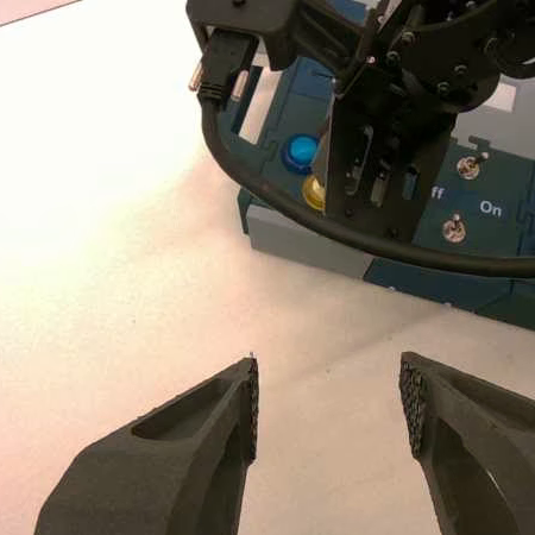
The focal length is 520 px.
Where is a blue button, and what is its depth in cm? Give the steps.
Location: (299, 151)
Opposite edges: (293, 171), (304, 135)
Apparent size = √((304 − 293)² + (171 − 135)²) = 38 px
Actual size ≈ 2.9 cm
Depth = focal length × actual size ÷ apparent size = 520 × 2.9 ÷ 38 = 39.7 cm
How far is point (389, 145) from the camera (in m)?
0.259
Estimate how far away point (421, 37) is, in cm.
19.5
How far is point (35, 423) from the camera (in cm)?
42.1
